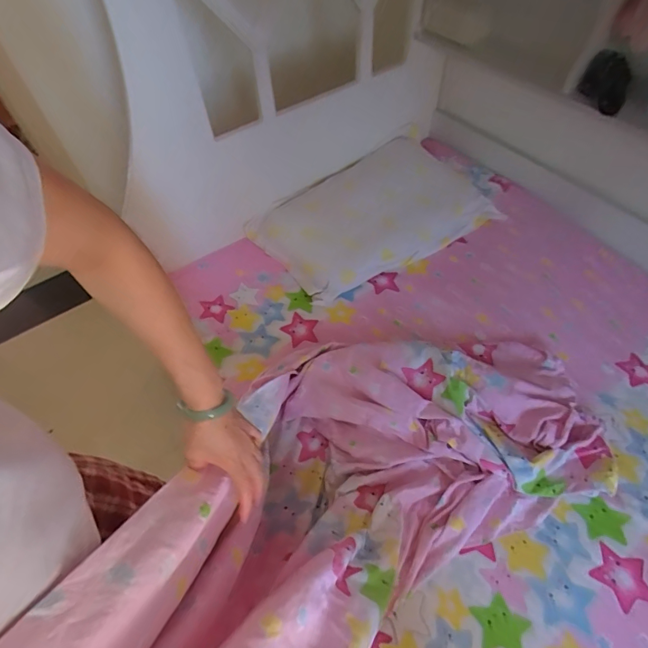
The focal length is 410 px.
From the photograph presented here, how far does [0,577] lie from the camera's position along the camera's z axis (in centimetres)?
23.9

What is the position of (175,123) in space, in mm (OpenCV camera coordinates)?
(-389, -526, 1085)

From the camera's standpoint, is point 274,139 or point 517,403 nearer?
point 517,403

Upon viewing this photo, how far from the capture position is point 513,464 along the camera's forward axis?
82.8cm

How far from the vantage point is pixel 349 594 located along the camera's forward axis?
589 mm

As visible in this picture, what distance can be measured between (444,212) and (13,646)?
4.200 feet

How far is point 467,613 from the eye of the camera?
0.735 m

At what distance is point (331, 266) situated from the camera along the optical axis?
1.162 metres

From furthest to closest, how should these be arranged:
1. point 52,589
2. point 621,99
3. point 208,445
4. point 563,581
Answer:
1. point 621,99
2. point 563,581
3. point 208,445
4. point 52,589

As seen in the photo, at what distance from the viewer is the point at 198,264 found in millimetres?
1191

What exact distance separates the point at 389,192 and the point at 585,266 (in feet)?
1.968

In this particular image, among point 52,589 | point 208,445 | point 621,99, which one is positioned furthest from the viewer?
point 621,99

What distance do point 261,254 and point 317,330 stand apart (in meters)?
0.315

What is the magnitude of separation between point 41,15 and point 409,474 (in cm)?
121.5

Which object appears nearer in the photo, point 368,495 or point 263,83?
point 368,495

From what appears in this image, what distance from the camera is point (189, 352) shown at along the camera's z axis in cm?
44.8

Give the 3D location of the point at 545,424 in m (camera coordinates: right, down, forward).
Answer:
(0.460, 0.208, 0.858)

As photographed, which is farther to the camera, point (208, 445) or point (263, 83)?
point (263, 83)

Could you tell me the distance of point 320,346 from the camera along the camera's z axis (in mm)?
1044

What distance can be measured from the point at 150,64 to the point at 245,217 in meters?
0.443

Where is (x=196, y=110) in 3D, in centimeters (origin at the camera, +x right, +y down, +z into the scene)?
(-31.1, -52.3, 101.2)

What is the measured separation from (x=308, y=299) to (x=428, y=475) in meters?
0.553

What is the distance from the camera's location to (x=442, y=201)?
1.273 meters
